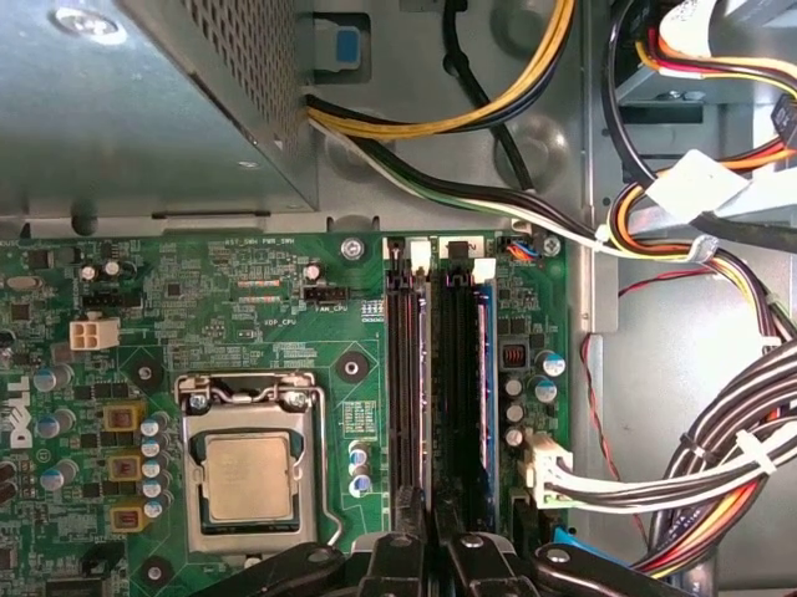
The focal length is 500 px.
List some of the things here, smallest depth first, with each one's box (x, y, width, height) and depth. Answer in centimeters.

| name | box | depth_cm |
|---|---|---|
| yellow and black cable | [308, 0, 267, 141] | 13.0 |
| black cable bundle | [636, 341, 161, 225] | 13.2 |
| white power connector | [518, 429, 59, 81] | 16.3 |
| white power connector | [70, 313, 50, 39] | 16.9 |
| black cable bundle | [351, 137, 243, 101] | 17.6 |
| green computer motherboard | [0, 231, 569, 366] | 17.8 |
| black cable bundle | [442, 0, 92, 189] | 18.7 |
| red thin wire | [579, 269, 133, 278] | 19.2 |

